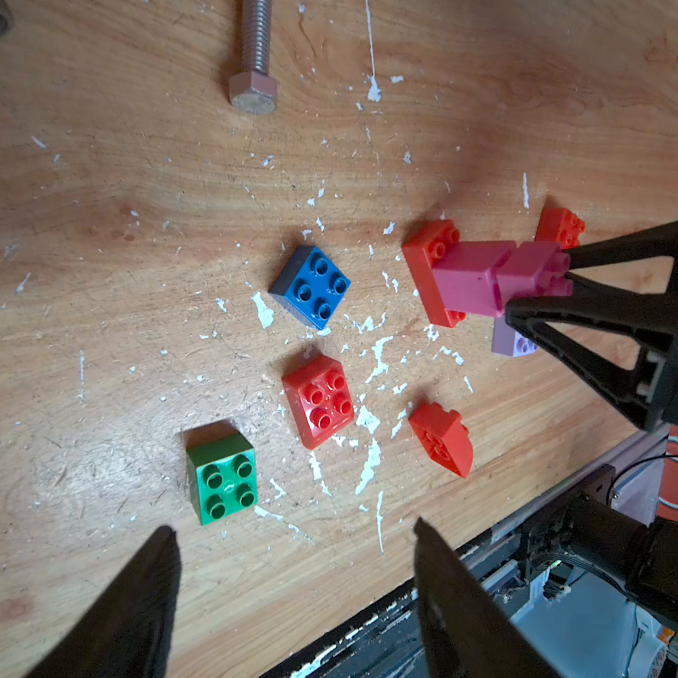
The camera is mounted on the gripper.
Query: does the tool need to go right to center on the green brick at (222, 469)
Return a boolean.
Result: false
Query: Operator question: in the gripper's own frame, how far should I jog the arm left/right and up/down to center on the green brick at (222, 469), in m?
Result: left by 0.034 metres, down by 0.058 metres
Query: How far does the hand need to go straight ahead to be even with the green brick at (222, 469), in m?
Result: 0.079 metres
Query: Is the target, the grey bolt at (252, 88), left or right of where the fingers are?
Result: left
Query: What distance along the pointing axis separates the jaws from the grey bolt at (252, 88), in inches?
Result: 5.3 inches
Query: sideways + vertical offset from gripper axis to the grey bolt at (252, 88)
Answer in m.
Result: left by 0.017 metres, up by 0.101 metres
